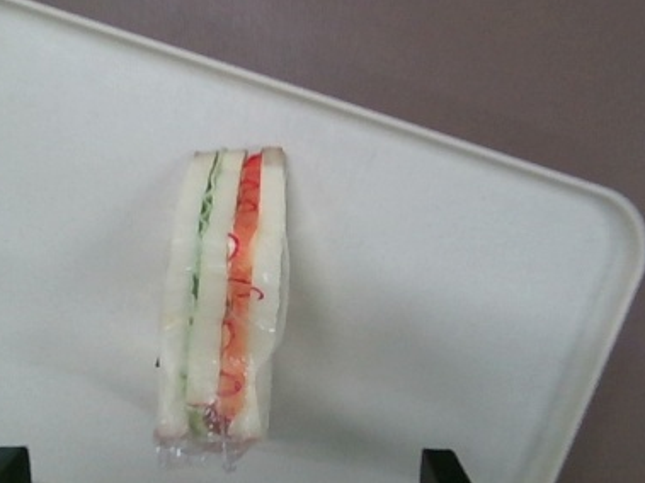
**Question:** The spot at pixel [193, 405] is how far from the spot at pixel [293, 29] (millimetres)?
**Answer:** The distance separating the spot at pixel [293, 29] and the spot at pixel [193, 405] is roughly 190 mm.

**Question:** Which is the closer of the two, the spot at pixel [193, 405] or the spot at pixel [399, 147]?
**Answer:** In this photo, of the spot at pixel [193, 405] and the spot at pixel [399, 147], the one closer to the camera is the spot at pixel [193, 405].

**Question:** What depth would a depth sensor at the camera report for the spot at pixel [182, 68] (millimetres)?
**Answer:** Along the camera's viewing axis, the spot at pixel [182, 68] is 329 mm out.

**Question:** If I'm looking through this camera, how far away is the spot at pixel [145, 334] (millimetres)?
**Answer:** The distance from the camera to the spot at pixel [145, 334] comes out to 347 mm.

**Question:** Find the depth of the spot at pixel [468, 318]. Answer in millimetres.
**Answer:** Relative to the camera, the spot at pixel [468, 318] sits at a depth of 353 mm.

